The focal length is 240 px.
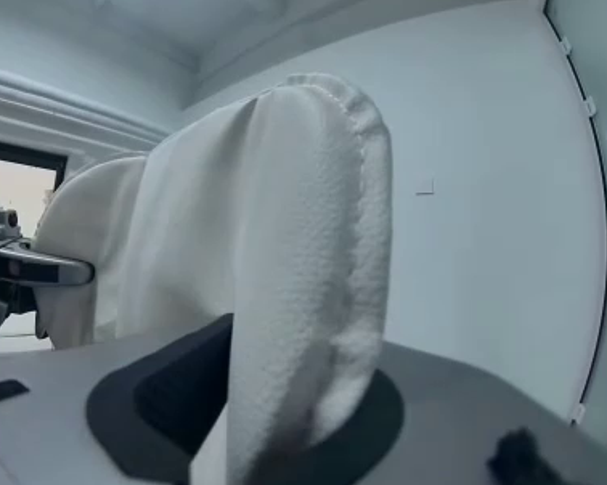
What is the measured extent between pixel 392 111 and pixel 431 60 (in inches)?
15.49

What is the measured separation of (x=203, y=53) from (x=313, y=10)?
60.97 inches

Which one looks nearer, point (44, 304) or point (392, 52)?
point (44, 304)

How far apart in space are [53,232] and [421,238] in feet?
4.51

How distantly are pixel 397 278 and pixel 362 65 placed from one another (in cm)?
130.5

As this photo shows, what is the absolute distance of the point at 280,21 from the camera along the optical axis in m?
1.73

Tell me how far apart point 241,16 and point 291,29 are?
0.67 meters

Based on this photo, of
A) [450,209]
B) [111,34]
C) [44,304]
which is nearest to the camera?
[44,304]

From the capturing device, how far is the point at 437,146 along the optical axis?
117.3cm

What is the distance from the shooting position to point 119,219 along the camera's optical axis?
0.19 metres

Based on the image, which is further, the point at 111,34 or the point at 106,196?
the point at 111,34

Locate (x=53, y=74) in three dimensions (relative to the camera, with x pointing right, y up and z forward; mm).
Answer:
(-2097, 1384, 1056)

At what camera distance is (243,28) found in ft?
6.33

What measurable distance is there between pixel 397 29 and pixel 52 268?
1.90m

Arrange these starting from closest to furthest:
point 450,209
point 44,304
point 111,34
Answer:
1. point 44,304
2. point 450,209
3. point 111,34

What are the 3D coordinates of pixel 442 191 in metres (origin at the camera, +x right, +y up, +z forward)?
(0.713, 0.232, 1.183)

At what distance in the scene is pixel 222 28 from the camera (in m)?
1.91

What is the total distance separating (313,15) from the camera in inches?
62.58

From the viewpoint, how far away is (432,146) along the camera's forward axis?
1.19 meters

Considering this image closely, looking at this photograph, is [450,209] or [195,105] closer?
[450,209]

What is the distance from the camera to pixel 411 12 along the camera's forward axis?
4.143 feet

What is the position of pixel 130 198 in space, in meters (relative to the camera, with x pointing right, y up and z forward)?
(-0.163, 0.038, 0.190)

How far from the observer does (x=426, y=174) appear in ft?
3.98
